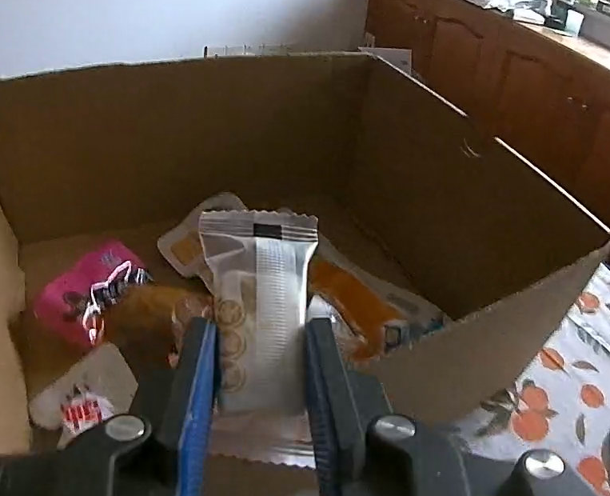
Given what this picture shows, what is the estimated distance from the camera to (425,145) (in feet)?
1.05

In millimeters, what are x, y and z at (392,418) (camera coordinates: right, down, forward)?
(16, 31, 84)

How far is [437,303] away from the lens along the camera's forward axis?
33.0 cm

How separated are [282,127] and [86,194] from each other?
5.90 inches

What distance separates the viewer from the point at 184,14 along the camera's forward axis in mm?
1725

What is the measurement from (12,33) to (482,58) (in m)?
1.72

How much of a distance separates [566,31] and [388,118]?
59.88 inches

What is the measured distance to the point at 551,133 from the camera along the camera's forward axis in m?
1.40

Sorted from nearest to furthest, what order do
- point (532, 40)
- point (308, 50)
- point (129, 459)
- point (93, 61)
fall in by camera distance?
1. point (129, 459)
2. point (532, 40)
3. point (93, 61)
4. point (308, 50)

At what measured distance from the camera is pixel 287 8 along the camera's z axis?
74.72 inches

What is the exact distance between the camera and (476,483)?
0.07 metres

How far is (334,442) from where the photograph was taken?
0.08 meters

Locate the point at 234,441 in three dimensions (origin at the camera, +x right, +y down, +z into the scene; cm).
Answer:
(-1.6, 4.7, 11.2)

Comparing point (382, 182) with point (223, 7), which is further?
point (223, 7)

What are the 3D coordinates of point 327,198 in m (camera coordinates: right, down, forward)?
(0.019, -0.041, 0.410)

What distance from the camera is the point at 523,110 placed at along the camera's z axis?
1.47m

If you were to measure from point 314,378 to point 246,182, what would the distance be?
0.29m

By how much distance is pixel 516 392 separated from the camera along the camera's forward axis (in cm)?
28.5

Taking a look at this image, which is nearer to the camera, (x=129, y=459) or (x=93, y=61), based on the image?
(x=129, y=459)

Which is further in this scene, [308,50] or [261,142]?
[308,50]

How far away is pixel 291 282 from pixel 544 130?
5.089 feet

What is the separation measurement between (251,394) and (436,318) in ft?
0.71

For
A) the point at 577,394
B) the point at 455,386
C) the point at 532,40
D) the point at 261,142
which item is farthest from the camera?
the point at 532,40
